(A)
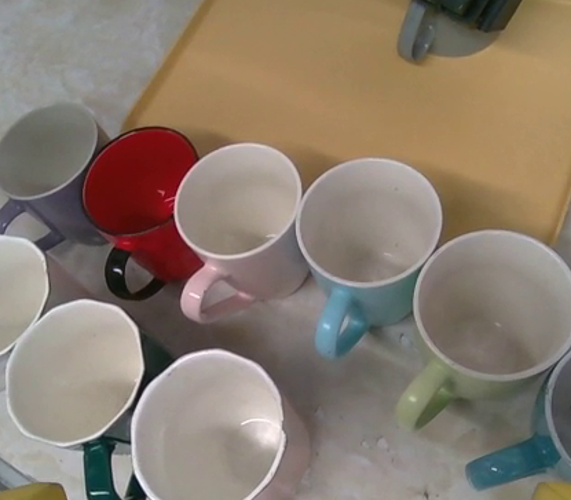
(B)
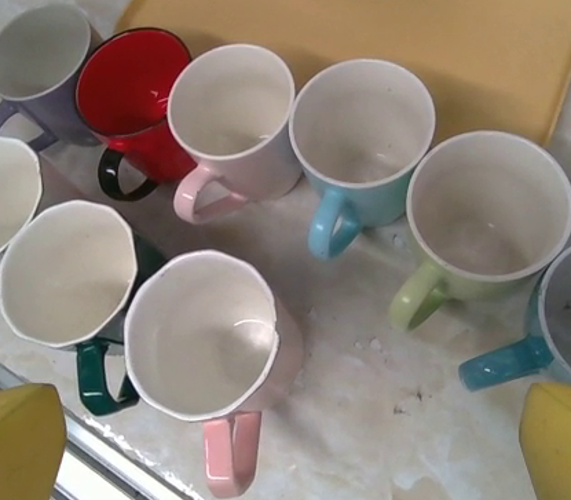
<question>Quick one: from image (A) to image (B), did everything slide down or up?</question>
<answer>up</answer>
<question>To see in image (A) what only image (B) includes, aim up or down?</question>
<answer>down</answer>
